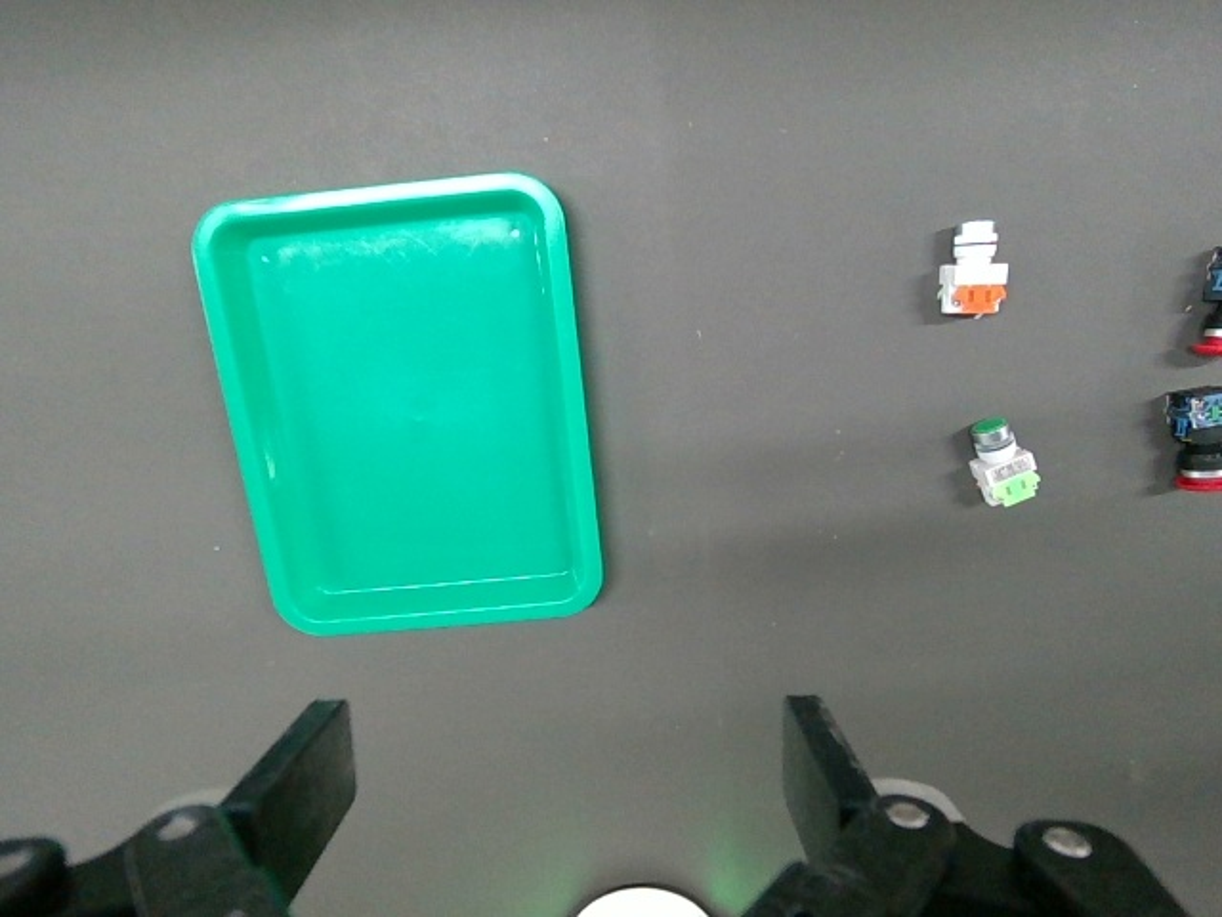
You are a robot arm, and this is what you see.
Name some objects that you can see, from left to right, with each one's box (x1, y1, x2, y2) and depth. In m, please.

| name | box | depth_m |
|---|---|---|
| green plastic tray | [193, 174, 601, 634] | 0.561 |
| white orange connector | [939, 220, 1008, 317] | 0.515 |
| white green connector | [970, 416, 1041, 506] | 0.548 |

